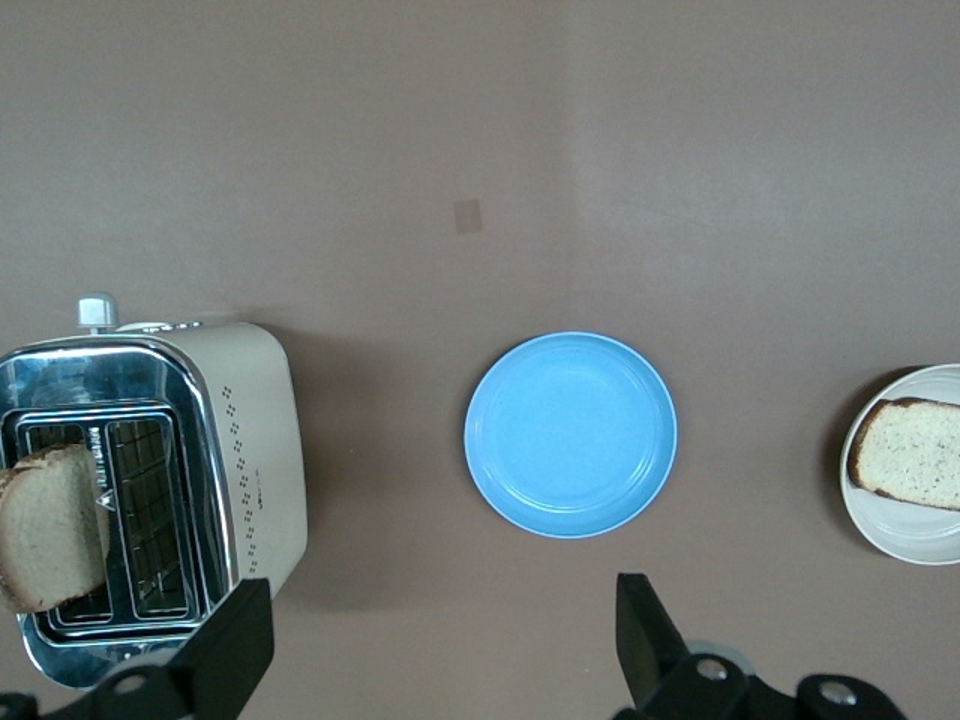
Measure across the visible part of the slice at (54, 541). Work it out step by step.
Actual span ≈ 10.1 cm
Edge pixels: (54, 449), (54, 606)
Span in pixels = 606 - 449 = 157 px
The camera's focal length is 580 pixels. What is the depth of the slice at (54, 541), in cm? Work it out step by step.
Distance = focal length * actual span / span in pixels = 580 * 10.1 / 157 = 37.3 cm
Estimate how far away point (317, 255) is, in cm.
54.2
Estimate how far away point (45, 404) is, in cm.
37.4
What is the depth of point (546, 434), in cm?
56.1
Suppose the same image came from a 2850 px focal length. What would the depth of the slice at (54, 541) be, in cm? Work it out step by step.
Distance = focal length * actual span / span in pixels = 2850 * 10.1 / 157 = 183.3 cm
